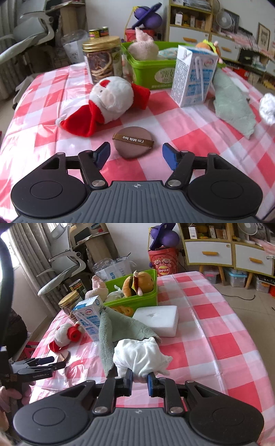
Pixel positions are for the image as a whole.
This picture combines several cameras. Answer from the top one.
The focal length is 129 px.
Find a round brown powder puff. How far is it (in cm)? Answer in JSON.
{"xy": [133, 146], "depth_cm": 16.4}
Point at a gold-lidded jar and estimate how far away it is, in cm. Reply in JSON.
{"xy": [101, 60], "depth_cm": 23.2}
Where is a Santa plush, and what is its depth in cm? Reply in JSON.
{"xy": [110, 101], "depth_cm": 17.6}
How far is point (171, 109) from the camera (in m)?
0.23
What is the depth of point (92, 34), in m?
0.27
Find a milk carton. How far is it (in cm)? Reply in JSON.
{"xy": [192, 77], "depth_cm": 18.9}
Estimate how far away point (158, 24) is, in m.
0.88
